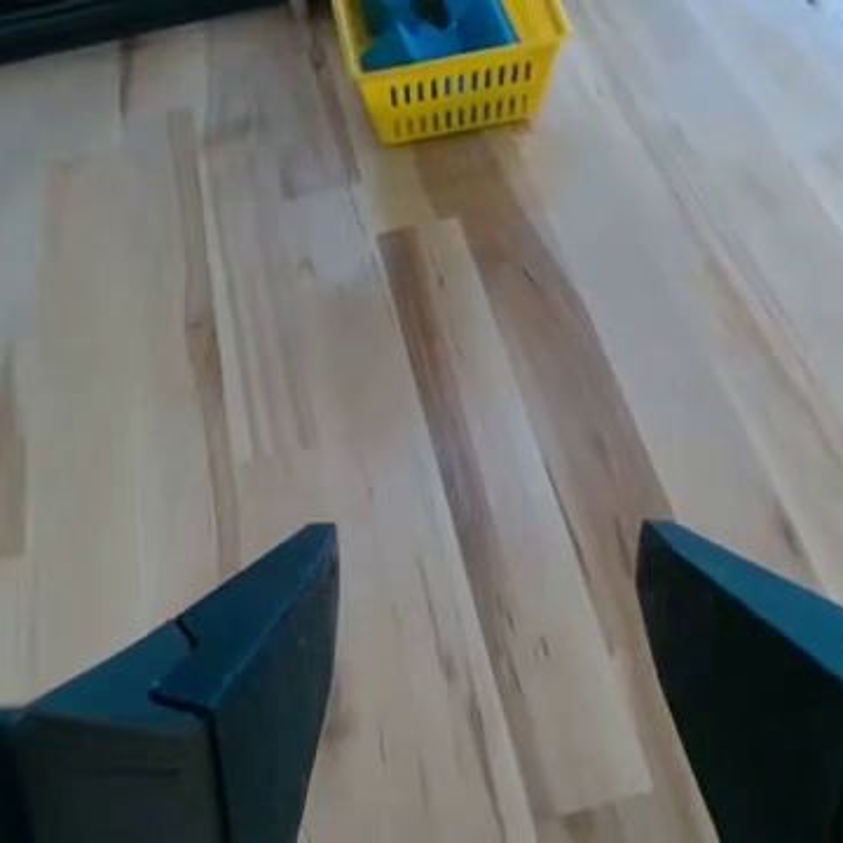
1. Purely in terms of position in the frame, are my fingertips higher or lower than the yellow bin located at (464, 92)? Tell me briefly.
The fingertips are lower in the frame.
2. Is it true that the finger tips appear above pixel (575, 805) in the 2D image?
Yes.
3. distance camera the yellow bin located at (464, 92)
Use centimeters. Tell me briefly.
I'd estimate 39.9 centimeters.
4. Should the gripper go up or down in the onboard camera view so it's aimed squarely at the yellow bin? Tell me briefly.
The gripper should go up.
